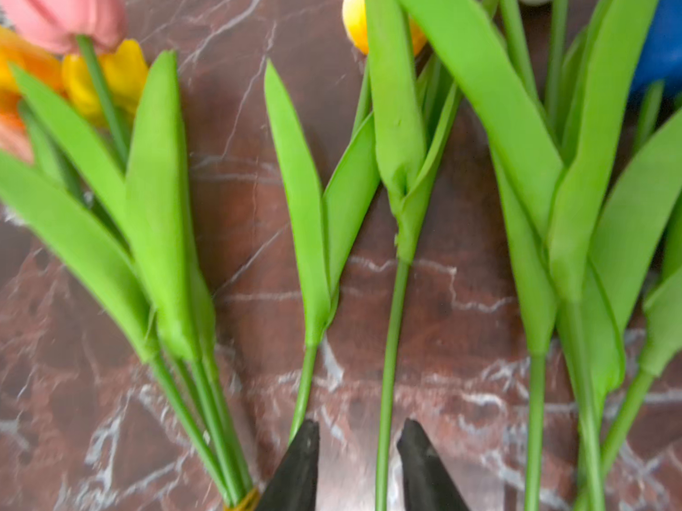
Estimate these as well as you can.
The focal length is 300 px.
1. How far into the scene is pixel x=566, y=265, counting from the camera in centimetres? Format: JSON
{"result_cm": 9.4}
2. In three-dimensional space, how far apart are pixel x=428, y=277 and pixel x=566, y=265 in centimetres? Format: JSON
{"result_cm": 5.1}
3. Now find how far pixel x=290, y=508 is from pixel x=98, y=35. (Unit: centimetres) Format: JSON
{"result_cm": 16.6}
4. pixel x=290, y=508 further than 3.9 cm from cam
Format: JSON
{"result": true}
